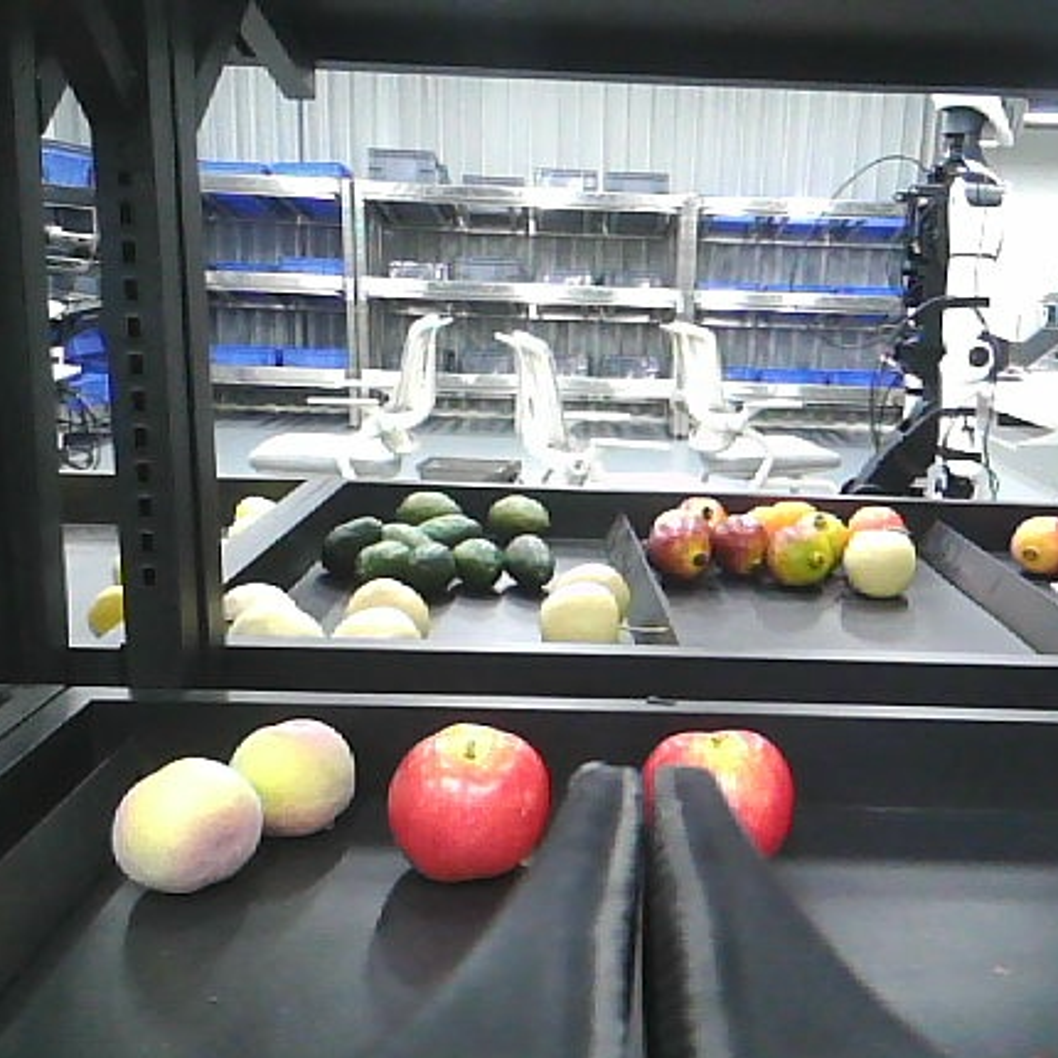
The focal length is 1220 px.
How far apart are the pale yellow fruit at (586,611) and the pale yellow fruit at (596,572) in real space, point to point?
0.093 m

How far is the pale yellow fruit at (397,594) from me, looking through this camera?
1.099 m

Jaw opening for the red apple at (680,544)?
0.078 m

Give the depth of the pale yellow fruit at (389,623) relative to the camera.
1.013 m

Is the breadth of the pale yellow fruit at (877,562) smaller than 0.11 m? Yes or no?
yes

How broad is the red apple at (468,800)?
0.097 m

